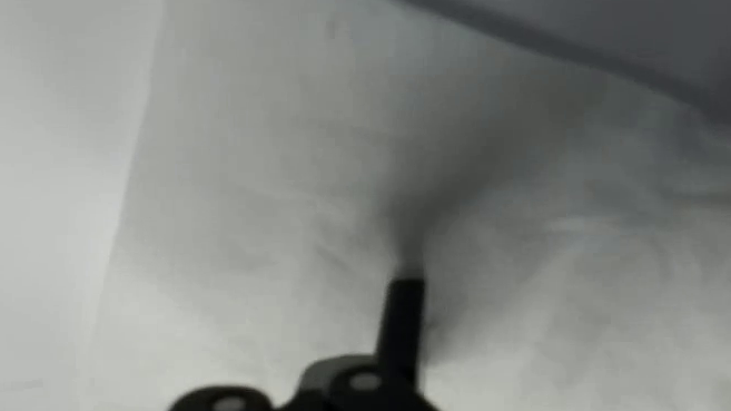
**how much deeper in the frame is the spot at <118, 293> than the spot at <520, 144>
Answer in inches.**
1.1

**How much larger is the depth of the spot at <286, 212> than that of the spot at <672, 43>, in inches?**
1.0

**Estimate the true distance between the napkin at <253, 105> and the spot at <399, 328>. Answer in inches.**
2.0

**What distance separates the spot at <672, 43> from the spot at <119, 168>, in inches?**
4.2

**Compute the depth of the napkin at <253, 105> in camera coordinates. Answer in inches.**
6.2

